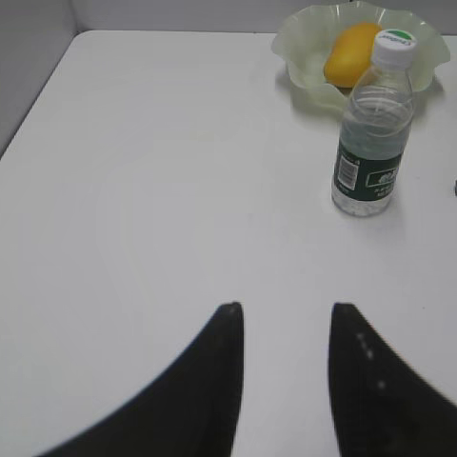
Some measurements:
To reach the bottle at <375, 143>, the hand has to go right.
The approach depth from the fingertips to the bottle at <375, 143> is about 11 inches.
